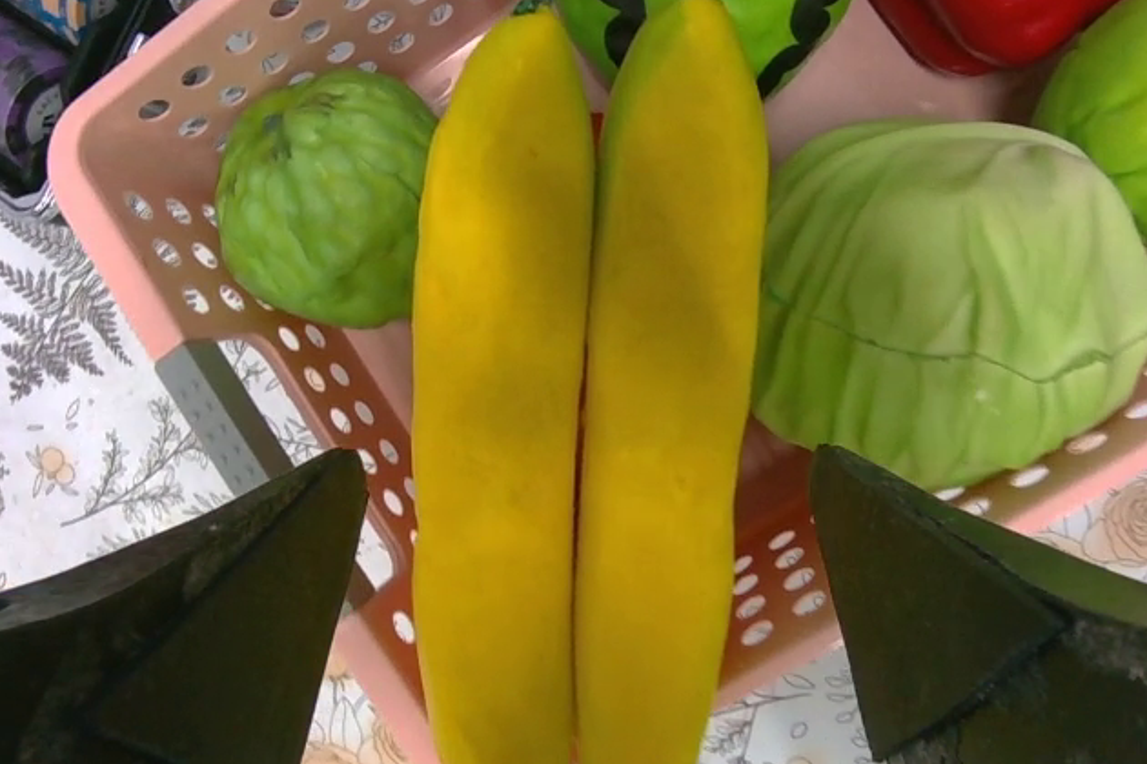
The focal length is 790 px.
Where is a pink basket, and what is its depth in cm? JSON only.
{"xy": [386, 6], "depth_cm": 22.2}
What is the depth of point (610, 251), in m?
0.141
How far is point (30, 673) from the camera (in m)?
0.062
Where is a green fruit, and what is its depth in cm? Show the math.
Position in the image: (323, 170)
Endpoints: (304, 316), (338, 69)
Size in pixels = sqrt((338 - 304)^2 + (316 - 69)^2) = 249 px
Physical size: about 6.6 cm
Depth = focal length * physical size / size in pixels = 790 * 6.6 / 249 = 20.9 cm
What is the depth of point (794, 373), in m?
0.175
